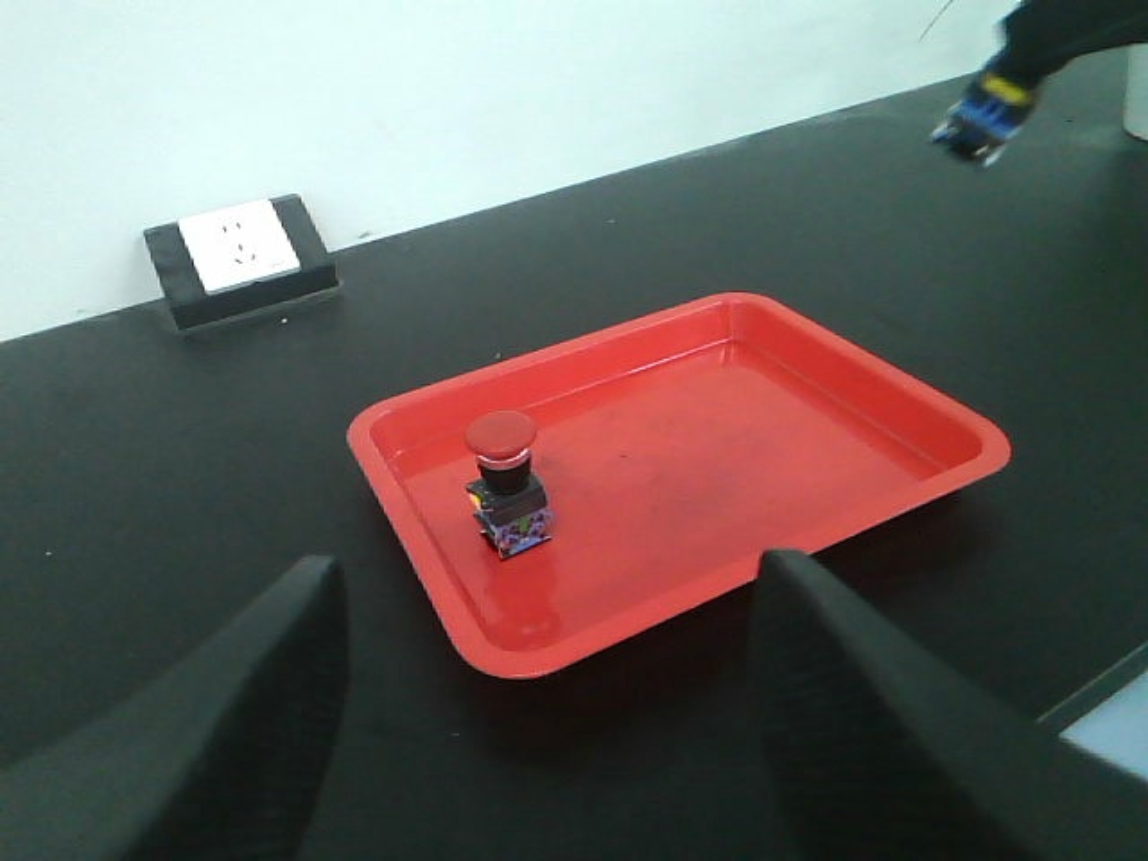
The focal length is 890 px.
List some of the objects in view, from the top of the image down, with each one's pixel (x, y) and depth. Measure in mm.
red tray: [680, 445]; 570 mm
small bottle with red cap: [513, 513]; 484 mm

